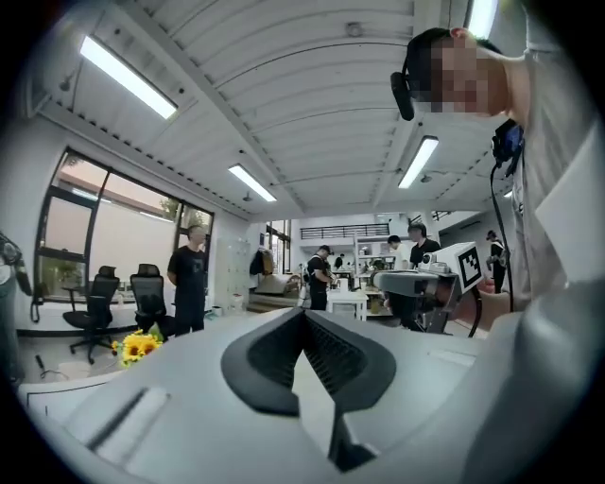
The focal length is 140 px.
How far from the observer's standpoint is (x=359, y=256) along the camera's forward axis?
301.0 centimetres

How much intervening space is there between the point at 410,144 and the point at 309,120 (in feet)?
5.068

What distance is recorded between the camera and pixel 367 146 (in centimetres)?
181.1

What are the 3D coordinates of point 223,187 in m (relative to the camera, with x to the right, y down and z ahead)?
(-1.747, -1.146, 2.924)

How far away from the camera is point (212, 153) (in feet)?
6.136

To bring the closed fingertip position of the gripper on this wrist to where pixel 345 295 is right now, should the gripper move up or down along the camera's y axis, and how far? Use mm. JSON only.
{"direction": "down", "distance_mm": 861}

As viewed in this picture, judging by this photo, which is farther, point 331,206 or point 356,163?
point 331,206

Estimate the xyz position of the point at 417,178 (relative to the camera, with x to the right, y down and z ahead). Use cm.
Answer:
(243.3, -124.8, 236.0)

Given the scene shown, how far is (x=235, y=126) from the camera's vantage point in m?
1.306

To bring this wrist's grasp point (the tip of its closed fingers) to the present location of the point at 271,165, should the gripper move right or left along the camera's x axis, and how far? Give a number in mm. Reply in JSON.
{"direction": "left", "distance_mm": 484}

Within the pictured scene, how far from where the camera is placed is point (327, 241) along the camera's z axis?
543.4cm

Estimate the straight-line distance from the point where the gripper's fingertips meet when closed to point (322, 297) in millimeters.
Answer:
2347

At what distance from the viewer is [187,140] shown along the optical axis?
1.506 meters

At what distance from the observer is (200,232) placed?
147.4 centimetres

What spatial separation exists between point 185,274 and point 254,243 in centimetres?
371.8

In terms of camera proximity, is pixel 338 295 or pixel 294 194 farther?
pixel 294 194

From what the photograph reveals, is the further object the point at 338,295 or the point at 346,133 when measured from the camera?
the point at 338,295

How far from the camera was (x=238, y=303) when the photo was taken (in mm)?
3101

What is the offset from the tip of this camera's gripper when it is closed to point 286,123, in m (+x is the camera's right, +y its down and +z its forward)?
(-0.176, -1.474, 1.375)

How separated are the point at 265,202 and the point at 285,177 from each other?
1.378 meters

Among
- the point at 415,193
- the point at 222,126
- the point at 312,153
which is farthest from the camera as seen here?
the point at 415,193

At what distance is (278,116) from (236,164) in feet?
2.708

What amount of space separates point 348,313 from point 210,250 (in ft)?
11.940

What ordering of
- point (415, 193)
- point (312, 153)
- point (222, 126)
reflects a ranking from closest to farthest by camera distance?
1. point (222, 126)
2. point (312, 153)
3. point (415, 193)

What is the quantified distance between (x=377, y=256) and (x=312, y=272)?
1610mm

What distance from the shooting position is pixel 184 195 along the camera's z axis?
8.561ft

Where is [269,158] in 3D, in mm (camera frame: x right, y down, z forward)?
(-495, -1293, 2115)
